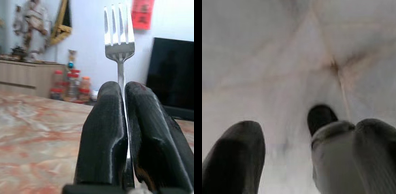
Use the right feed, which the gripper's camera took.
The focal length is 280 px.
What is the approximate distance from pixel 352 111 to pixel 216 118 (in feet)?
1.060

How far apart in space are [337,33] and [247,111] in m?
0.276

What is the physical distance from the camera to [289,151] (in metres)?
0.652

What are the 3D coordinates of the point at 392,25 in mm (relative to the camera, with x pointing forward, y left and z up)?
(640, -209, 161)

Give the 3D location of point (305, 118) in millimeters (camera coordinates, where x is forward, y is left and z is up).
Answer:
(650, -14, -50)

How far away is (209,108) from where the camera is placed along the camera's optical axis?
661 mm

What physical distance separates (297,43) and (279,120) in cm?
18.4

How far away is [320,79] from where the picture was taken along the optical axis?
647 millimetres

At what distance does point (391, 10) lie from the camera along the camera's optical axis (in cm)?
64.0

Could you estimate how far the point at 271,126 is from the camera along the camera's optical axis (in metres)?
0.653

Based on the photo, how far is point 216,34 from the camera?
65.6 centimetres

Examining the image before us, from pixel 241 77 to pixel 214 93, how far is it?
0.251ft

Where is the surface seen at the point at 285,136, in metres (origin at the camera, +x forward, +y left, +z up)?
(0.652, 0.033, -0.094)

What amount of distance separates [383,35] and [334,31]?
11.1cm

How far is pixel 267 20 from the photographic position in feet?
2.132

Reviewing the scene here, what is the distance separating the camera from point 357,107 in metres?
0.645

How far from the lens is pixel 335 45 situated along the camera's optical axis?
2.117 feet

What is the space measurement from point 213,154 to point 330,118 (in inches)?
22.17
